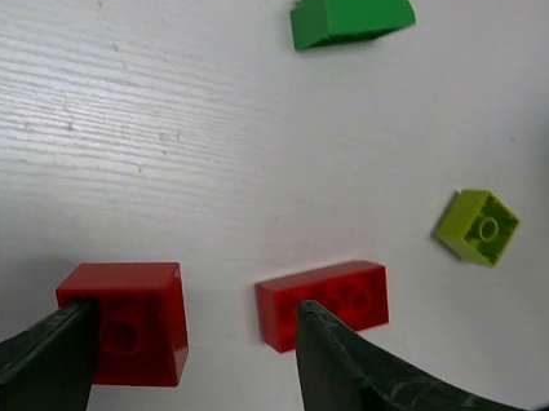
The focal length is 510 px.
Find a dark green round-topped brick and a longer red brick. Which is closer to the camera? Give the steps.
Dark green round-topped brick: pixel (352, 13), depth ≈ 22.4 cm
Longer red brick: pixel (355, 296), depth ≈ 25.5 cm
Compare the depths: 22.4 < 25.5
Answer: dark green round-topped brick
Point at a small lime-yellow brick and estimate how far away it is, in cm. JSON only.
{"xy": [477, 224], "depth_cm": 27.7}
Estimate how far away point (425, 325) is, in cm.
30.1
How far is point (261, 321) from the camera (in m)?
0.260
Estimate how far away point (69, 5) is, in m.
0.214
